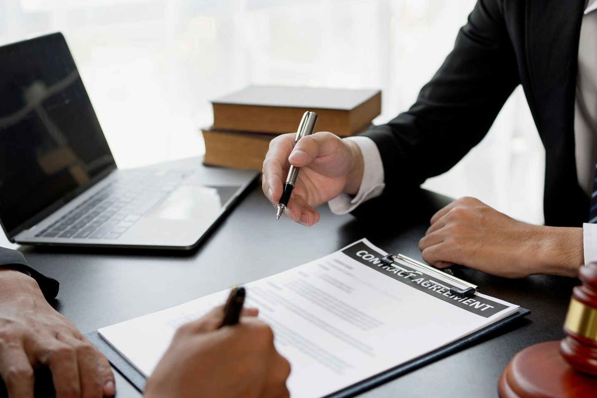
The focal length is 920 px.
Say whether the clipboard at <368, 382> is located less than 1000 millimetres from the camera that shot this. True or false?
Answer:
true
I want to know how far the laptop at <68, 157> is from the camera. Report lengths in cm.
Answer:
Estimated at 96.4 centimetres.
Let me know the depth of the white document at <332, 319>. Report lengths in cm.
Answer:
Roughly 70.3 centimetres.
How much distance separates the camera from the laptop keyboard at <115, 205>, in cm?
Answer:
Looks like 93.5 centimetres.
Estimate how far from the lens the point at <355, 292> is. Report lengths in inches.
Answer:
Estimated at 29.2 inches.
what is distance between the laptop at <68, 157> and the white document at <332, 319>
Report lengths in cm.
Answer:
Around 40.7 centimetres.
